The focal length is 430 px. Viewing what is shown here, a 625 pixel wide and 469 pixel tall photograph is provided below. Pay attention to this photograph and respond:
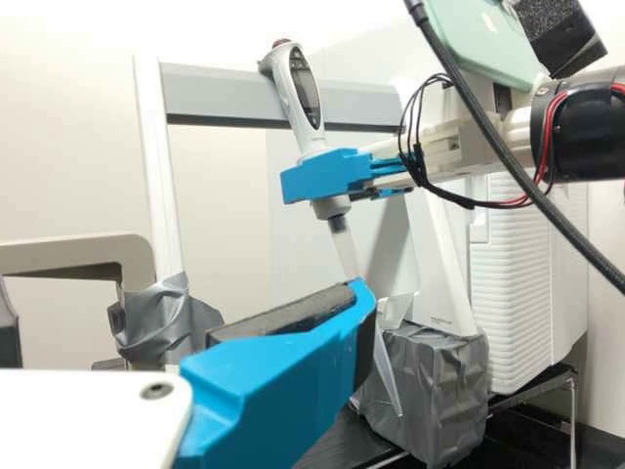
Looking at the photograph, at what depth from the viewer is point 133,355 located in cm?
31.0

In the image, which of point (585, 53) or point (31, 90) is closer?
point (585, 53)

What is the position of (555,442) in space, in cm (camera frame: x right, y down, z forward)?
(36.7, 31.4, 65.1)

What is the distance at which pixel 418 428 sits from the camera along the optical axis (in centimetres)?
41.4

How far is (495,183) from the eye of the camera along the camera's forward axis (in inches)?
18.00

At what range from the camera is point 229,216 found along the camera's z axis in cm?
106.7

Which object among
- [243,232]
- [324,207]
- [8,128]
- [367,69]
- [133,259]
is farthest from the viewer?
[243,232]

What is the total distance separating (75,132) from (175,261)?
74.4 centimetres

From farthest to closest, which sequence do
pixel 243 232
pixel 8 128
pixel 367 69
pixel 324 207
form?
pixel 243 232 → pixel 8 128 → pixel 367 69 → pixel 324 207

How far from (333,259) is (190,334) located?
0.32m

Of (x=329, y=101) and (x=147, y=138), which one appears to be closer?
(x=147, y=138)

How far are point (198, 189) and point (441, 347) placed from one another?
0.78m

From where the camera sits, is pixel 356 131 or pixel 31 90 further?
pixel 31 90

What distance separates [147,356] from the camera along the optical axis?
309 mm

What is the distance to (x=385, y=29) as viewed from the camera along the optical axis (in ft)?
1.69

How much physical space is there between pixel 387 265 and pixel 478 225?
0.12m

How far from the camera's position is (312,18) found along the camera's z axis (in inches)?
41.74

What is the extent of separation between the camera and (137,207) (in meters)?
0.96

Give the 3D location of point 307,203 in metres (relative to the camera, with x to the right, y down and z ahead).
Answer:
(-0.008, -0.048, 0.648)

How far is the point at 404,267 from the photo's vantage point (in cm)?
51.3

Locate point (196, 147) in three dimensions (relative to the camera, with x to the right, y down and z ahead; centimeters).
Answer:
(-28.0, -21.3, 103.5)

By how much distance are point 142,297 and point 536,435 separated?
66.0 cm
